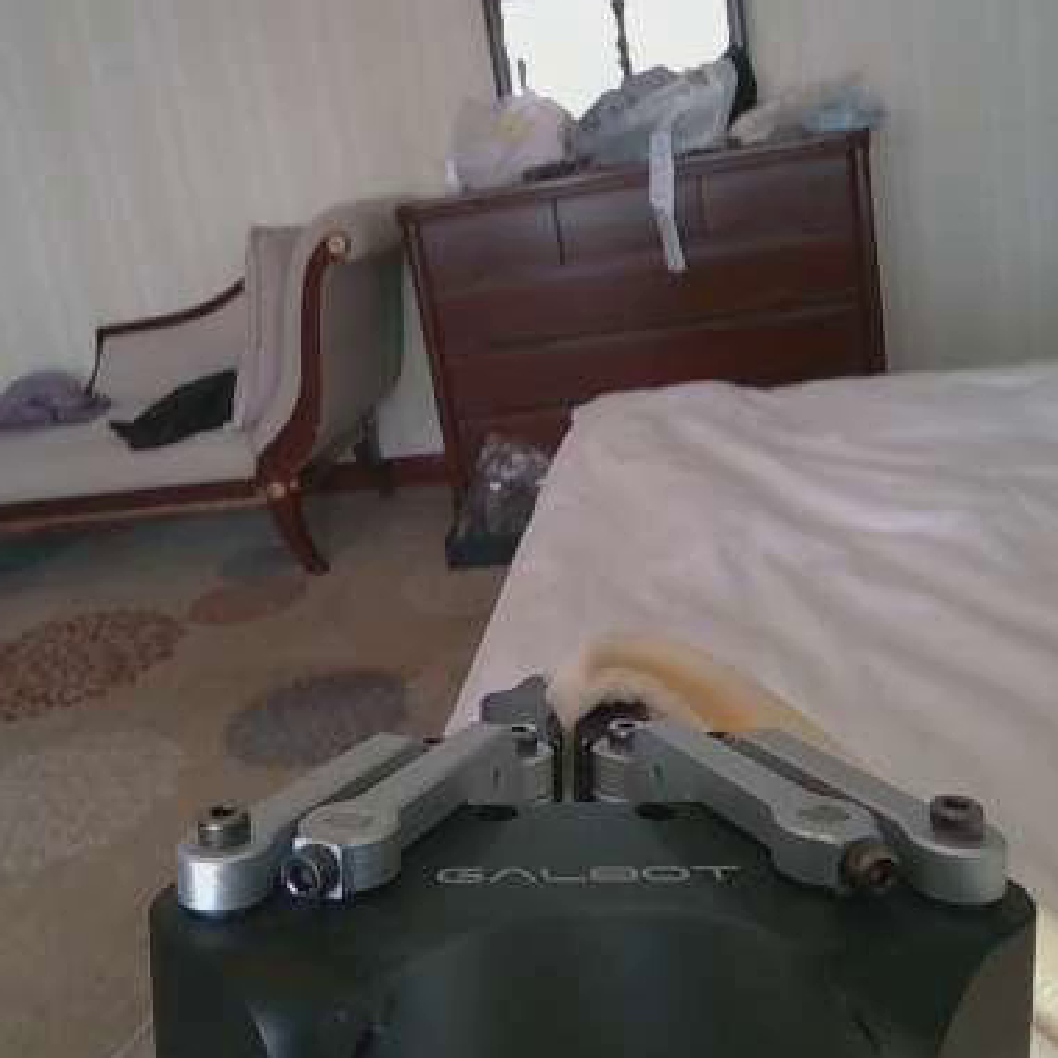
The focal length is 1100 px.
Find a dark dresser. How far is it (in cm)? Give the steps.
Position in the image: (555, 304)
Edge pixels: (428, 347), (876, 260)
Apparent size = √((876 - 428)² + (347 - 260)²) = 456 px
Actual size ≈ 114.8 cm
Depth = focal length × actual size / apparent size = 1100 × 114.8 / 456 = 276.9 cm
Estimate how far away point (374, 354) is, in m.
3.134
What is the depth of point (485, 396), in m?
2.939
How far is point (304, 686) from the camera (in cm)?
222.9
